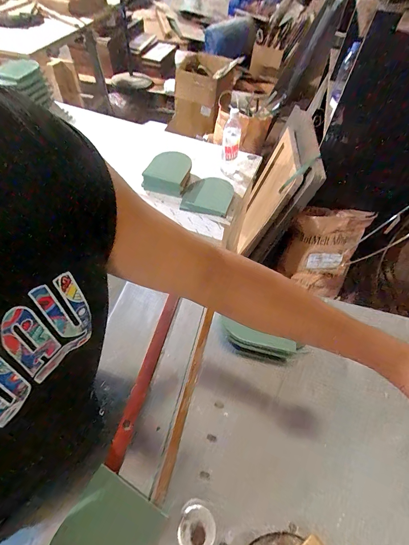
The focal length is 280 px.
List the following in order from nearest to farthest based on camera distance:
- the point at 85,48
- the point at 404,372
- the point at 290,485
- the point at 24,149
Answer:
the point at 24,149 → the point at 404,372 → the point at 290,485 → the point at 85,48

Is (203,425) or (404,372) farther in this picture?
(203,425)

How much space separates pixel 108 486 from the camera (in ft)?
1.618

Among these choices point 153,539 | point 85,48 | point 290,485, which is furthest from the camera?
point 85,48

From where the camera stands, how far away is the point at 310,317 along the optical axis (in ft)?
1.213

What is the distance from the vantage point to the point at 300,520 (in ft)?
1.557

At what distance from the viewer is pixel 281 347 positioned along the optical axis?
0.587 meters

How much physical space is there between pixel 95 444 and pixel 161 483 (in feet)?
0.467

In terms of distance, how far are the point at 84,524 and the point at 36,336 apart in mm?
408

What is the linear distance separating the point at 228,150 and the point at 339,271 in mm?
872

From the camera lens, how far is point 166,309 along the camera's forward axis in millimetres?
658

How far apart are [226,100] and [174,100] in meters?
1.063

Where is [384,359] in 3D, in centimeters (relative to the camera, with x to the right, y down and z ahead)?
(22.6, 10.9, 34.6)

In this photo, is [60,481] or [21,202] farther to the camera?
[60,481]

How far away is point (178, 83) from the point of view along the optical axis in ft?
7.698

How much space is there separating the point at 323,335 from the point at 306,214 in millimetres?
1137

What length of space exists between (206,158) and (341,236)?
762 millimetres

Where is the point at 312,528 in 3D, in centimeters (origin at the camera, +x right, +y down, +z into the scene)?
(18.3, 43.6, 47.0)

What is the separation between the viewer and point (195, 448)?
0.534 metres

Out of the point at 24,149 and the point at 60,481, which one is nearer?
the point at 24,149

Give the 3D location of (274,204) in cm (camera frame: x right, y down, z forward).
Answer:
(39.7, -38.2, 156.3)

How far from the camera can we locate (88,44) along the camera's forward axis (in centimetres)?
211.9

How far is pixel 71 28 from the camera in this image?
1737mm
